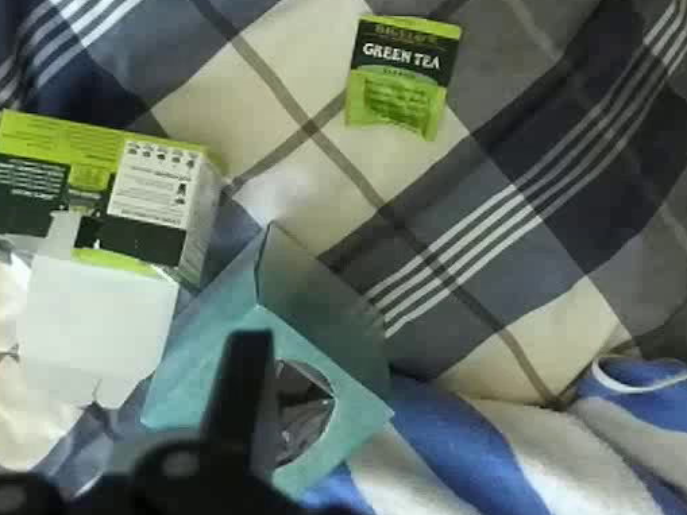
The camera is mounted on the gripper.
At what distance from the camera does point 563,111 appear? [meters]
0.685
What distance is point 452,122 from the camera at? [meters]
0.668
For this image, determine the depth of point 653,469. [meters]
0.740
